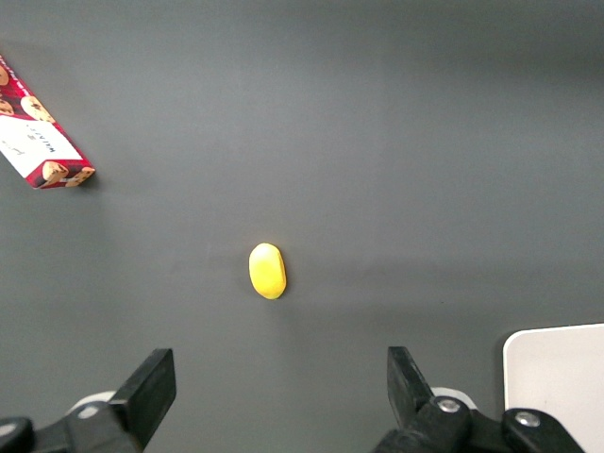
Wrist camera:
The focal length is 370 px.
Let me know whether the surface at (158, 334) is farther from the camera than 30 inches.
No.
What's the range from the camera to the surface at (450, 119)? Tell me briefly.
The depth of the surface at (450, 119) is 20.6 inches.
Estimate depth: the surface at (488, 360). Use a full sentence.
The distance between the camera and the surface at (488, 360) comes out to 22.9 inches.
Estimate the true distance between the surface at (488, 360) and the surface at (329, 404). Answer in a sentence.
The vector from the surface at (488, 360) to the surface at (329, 404) has a length of 10.4 inches.
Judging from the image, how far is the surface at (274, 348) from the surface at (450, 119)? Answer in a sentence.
The surface at (450, 119) lies at a distance from the surface at (274, 348) of about 17.2 inches.
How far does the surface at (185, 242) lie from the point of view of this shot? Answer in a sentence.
In camera coordinates, the surface at (185, 242) has a depth of 22.0 inches.
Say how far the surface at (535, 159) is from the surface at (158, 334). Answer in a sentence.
The surface at (158, 334) lies at a distance from the surface at (535, 159) of about 24.9 inches.
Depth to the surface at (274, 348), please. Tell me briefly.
The surface at (274, 348) sits 23.0 inches from the camera.
